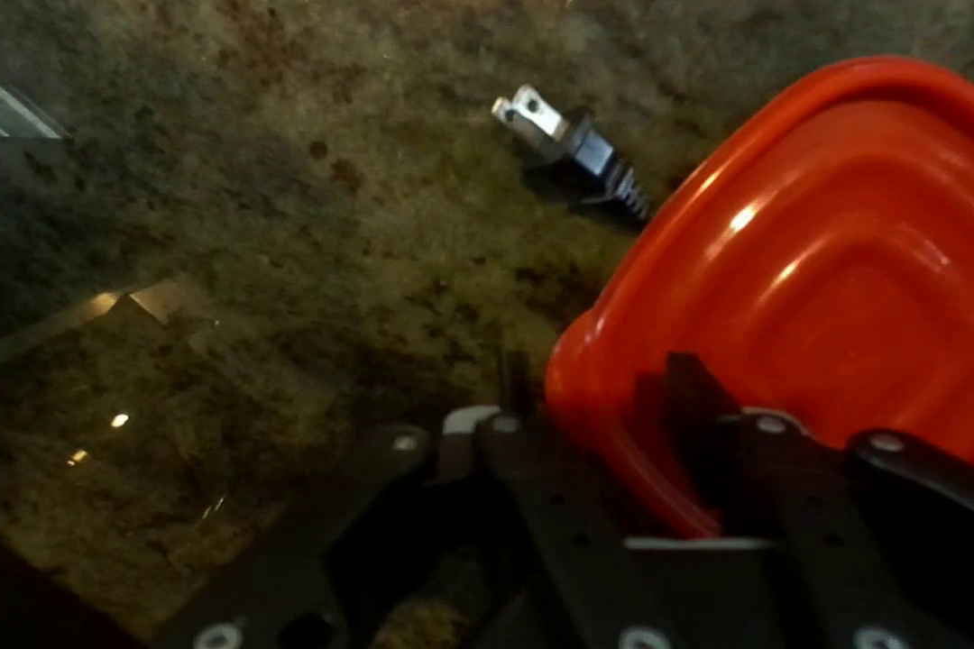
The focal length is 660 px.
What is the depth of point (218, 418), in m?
0.22
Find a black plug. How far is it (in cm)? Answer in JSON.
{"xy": [579, 159], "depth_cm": 17.9}
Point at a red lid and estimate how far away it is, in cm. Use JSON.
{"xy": [835, 262], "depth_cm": 20.2}
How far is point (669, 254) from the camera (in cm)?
19.6
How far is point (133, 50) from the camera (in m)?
0.19
